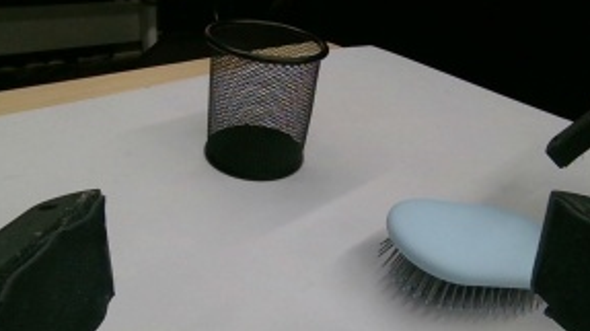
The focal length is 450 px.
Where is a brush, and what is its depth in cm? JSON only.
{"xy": [459, 247], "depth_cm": 25.5}
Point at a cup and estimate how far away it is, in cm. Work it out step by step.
Pixel: (266, 153)
Edges: (264, 180), (267, 21)
Size in the image = sqrt((267 - 264)^2 + (180 - 21)^2) = 159 px
Actual size: about 12.8 cm
Depth = focal length * actual size / size in the image = 450 * 12.8 / 159 = 36.2 cm
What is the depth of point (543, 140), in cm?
49.6
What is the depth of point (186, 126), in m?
0.41
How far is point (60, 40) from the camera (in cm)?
158.2
